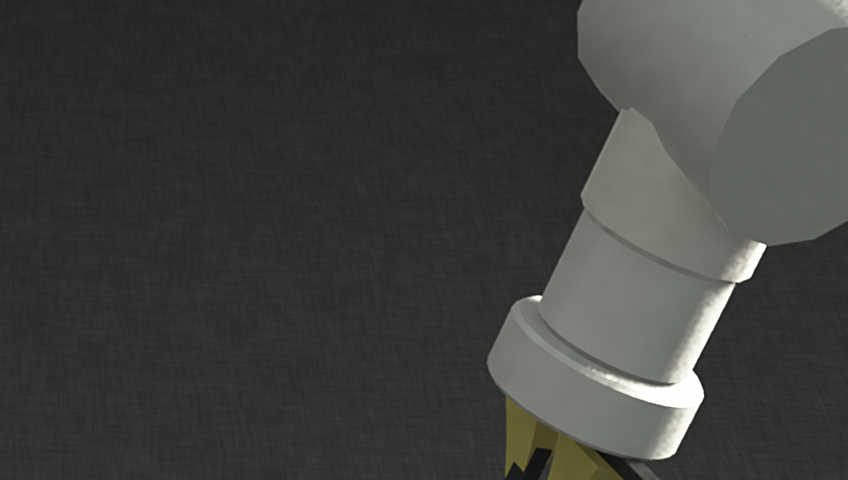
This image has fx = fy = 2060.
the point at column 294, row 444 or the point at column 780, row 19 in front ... the point at column 780, row 19
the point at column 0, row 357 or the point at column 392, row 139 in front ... the point at column 0, row 357
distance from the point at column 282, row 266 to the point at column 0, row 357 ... 0.47 m
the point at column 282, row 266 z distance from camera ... 3.10 m
